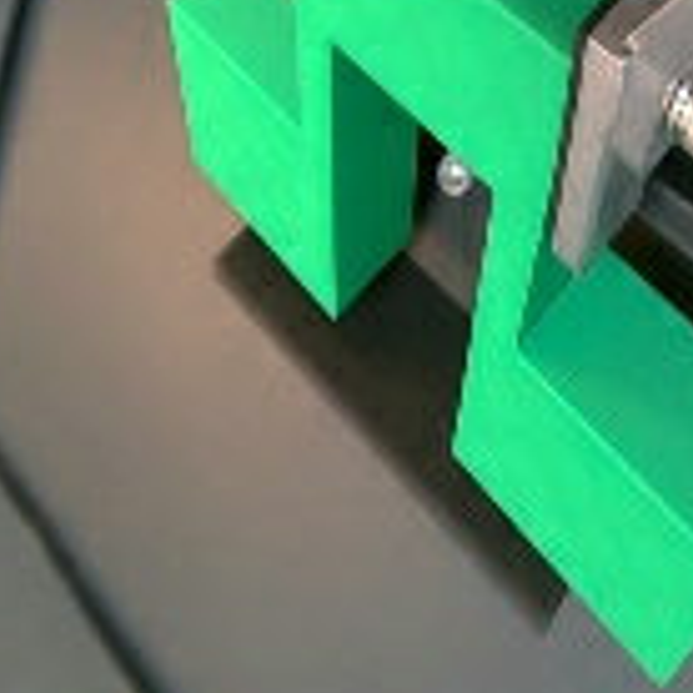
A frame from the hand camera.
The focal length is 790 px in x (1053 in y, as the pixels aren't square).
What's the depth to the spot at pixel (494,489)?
That's 181 millimetres.
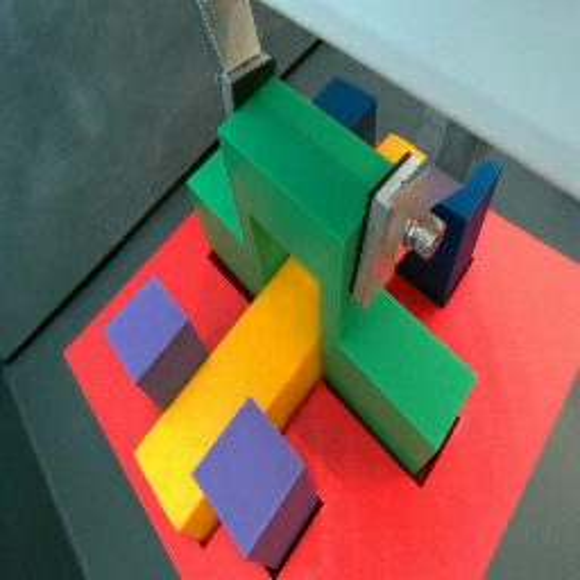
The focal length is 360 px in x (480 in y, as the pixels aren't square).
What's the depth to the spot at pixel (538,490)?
That's 201 millimetres.
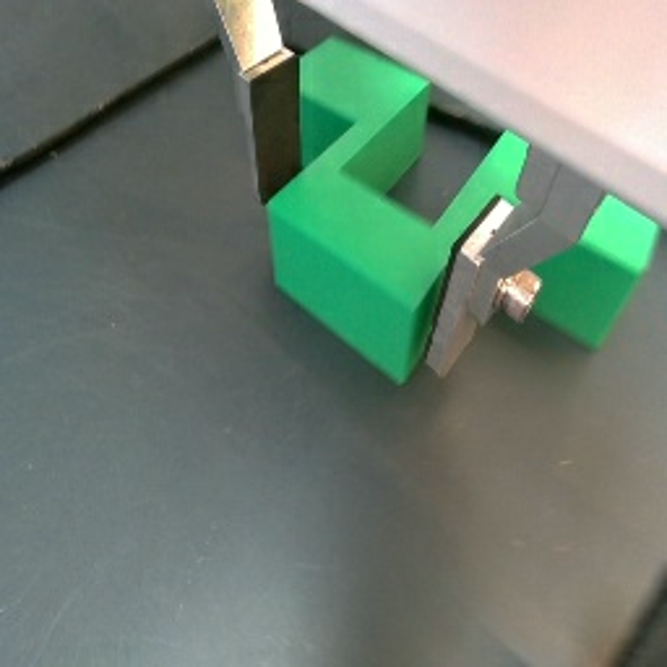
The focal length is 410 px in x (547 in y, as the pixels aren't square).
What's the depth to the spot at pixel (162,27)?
That's 247 millimetres.
